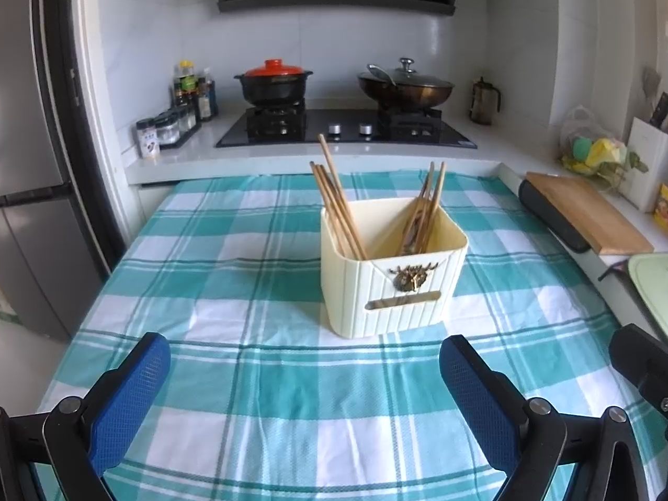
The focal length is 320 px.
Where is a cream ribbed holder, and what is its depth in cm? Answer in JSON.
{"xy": [368, 300], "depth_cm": 34.7}
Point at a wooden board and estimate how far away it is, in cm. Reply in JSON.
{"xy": [574, 196], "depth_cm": 52.7}
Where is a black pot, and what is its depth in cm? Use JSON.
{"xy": [263, 90], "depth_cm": 88.1}
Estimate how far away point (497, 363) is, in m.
0.331
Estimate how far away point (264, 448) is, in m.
0.273
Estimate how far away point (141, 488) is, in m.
0.223
